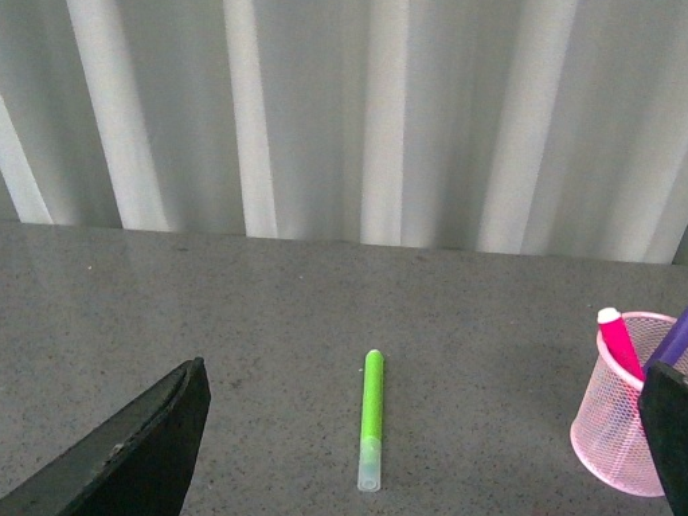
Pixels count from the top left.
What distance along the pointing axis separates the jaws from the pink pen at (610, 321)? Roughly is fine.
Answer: 23 cm.
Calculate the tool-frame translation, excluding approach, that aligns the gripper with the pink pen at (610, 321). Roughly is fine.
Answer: Right by 16 cm, then down by 15 cm.
